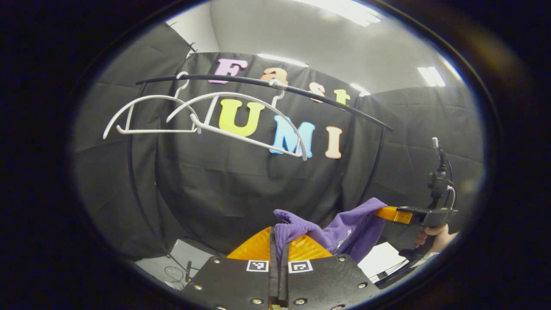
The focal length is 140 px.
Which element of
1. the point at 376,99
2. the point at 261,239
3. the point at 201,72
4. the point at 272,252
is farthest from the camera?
the point at 376,99

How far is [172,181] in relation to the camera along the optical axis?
2.704 ft

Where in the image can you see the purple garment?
[345,228]

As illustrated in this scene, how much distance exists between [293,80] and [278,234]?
126.3cm

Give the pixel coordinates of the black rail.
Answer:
(300, 91)

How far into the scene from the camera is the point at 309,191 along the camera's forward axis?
42.89 inches

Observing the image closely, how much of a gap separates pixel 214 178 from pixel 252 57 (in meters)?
1.19

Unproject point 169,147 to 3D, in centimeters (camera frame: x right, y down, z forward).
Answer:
(-77.3, -8.3, 78.4)

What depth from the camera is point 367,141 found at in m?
1.07

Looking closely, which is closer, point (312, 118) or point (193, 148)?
point (193, 148)

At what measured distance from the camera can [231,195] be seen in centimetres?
91.9

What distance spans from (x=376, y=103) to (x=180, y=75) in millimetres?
1551

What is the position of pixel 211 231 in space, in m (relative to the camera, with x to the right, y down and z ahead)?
(-0.573, 0.763, 0.969)

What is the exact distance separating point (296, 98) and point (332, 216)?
4.332ft

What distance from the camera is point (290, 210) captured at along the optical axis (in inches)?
41.36

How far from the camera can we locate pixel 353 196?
103.8 centimetres

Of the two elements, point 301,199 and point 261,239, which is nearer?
point 261,239

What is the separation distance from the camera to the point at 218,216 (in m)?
0.93

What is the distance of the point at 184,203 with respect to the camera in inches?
34.24
